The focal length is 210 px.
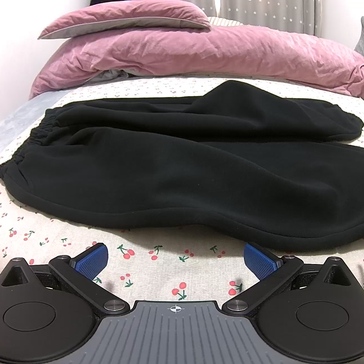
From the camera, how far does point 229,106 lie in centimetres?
33.2

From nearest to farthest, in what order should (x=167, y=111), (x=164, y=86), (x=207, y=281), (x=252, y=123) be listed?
(x=207, y=281), (x=252, y=123), (x=167, y=111), (x=164, y=86)

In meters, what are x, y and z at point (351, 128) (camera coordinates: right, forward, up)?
(0.374, 0.337, 0.124)

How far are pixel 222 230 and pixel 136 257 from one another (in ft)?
0.265

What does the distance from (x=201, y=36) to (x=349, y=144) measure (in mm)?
542

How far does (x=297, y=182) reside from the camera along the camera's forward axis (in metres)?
0.228

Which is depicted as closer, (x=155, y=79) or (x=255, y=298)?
(x=255, y=298)

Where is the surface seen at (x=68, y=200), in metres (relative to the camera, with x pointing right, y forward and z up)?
(-0.134, 0.221, -0.021)

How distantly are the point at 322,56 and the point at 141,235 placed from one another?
85.9 cm

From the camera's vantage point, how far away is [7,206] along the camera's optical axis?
0.222 m

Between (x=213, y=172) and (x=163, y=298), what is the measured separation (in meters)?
0.134

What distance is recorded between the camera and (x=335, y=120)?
353 mm

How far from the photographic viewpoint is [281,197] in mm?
199

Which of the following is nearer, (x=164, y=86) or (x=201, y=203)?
(x=201, y=203)

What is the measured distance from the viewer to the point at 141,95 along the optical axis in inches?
19.40

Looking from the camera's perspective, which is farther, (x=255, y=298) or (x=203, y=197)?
(x=203, y=197)

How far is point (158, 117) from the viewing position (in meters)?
0.300

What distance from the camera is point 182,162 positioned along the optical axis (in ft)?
0.744

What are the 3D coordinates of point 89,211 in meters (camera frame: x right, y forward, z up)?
(-0.100, 0.209, -0.031)

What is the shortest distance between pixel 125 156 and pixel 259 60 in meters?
0.577

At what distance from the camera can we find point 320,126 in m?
0.296

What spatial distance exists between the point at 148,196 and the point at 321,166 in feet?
0.793

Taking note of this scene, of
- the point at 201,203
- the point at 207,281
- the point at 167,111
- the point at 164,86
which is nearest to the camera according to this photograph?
the point at 207,281
